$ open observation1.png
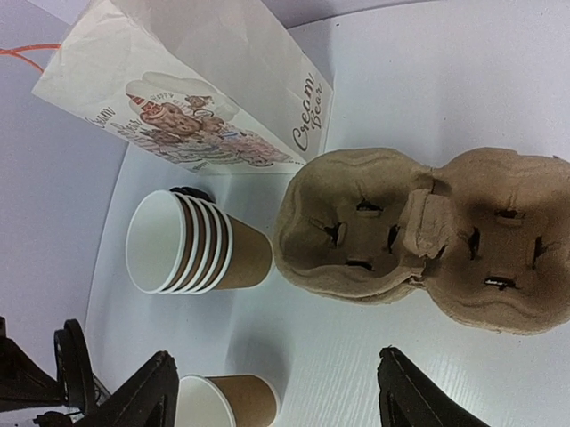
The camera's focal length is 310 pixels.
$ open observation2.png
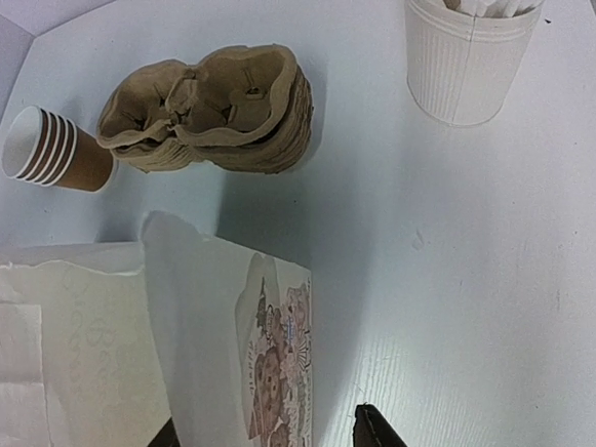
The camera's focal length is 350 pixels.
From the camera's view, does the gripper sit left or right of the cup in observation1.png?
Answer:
right
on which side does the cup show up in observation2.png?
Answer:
right
